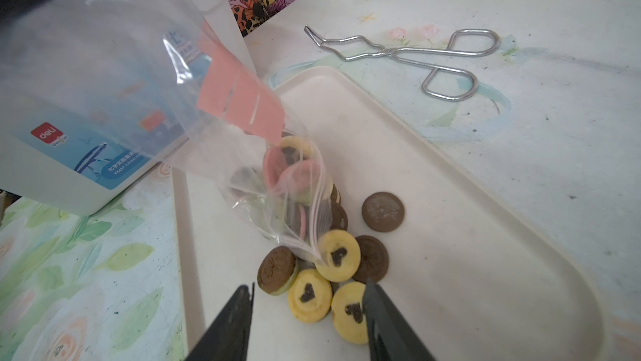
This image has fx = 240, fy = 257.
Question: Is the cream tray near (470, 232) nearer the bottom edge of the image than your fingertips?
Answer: no

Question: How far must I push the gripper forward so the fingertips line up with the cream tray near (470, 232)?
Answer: 5.7 cm

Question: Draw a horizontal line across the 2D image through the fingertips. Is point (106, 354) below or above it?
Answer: below

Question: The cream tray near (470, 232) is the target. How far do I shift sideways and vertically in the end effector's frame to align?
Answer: right: 10.5 cm / down: 2.0 cm

